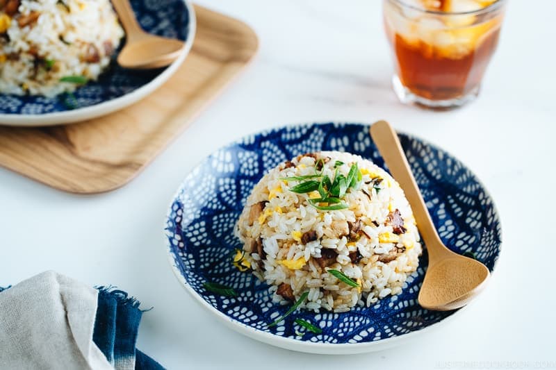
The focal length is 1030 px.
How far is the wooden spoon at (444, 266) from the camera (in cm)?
57.3
